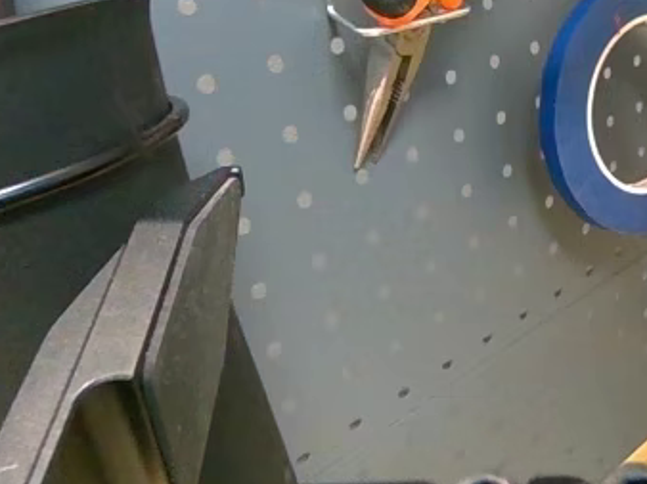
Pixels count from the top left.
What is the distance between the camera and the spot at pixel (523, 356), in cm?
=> 36.6 cm.
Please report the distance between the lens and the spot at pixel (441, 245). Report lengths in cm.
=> 31.5 cm.
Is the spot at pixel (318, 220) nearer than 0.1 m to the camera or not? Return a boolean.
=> False
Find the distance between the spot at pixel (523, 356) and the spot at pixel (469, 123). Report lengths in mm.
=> 127 mm.
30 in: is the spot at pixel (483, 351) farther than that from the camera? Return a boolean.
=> False
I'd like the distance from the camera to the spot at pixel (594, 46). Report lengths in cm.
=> 30.9 cm.
